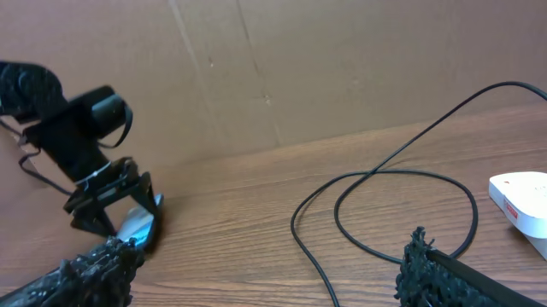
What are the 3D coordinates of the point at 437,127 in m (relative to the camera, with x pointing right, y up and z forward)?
(0.319, 0.048, 0.529)

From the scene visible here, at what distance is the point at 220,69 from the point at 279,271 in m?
0.45

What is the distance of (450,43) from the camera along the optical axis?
0.50 metres

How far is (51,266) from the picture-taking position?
48.4 cm

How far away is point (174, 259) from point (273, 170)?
0.25m

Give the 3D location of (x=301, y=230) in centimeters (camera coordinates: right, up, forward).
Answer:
(4.2, -10.8, 38.2)

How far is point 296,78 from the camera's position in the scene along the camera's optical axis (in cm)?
58.9

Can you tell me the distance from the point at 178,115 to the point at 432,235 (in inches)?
23.27

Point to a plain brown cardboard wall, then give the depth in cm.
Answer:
(343, 69), 56.1 cm

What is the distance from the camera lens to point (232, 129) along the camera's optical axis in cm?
67.6

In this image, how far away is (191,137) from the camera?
0.71m

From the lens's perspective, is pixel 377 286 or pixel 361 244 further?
pixel 361 244

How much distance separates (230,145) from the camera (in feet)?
2.29

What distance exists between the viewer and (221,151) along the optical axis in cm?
71.0

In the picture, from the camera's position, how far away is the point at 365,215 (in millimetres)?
374

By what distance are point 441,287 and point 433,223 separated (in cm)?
29.5

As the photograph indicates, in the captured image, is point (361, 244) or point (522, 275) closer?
point (522, 275)

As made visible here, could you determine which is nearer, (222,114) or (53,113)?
(53,113)
